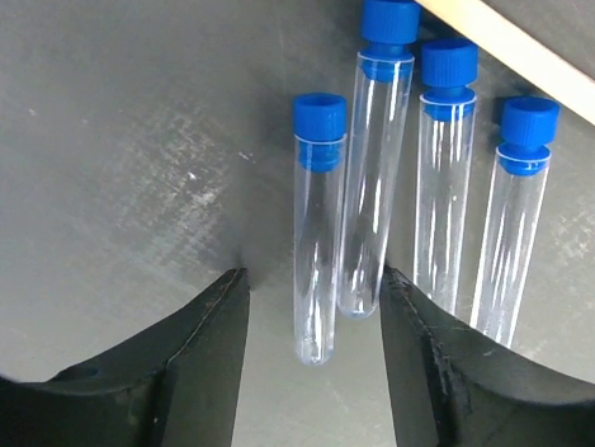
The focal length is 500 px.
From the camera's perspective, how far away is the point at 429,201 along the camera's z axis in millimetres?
136

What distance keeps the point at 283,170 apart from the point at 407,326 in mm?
56

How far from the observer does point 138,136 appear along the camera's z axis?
132 millimetres

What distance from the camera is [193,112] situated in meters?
0.128

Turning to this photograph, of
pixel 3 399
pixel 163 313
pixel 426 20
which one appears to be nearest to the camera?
pixel 3 399

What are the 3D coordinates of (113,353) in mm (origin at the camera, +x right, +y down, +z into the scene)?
(-32, 22, 86)

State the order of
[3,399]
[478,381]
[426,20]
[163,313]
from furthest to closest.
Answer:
[163,313], [426,20], [478,381], [3,399]

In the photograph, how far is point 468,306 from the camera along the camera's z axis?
0.501 ft

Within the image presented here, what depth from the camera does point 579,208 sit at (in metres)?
0.136

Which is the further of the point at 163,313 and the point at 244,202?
the point at 163,313

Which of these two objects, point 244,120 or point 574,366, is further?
point 574,366

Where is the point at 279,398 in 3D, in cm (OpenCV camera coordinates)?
(-0.6, 6.3, 17.9)

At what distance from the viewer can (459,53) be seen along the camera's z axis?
0.351 feet

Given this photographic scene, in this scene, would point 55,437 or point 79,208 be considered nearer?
point 55,437

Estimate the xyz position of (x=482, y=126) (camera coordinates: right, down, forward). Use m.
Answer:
(0.047, -0.025, 0.125)

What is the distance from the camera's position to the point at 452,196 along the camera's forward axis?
0.441ft

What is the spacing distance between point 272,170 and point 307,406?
0.093 metres

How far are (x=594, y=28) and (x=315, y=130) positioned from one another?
6.9cm

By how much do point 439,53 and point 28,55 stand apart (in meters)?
0.099

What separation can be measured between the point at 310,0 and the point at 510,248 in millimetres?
87

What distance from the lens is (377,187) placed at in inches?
5.31

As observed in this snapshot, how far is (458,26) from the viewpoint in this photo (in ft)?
0.336

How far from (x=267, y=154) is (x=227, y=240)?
30 millimetres
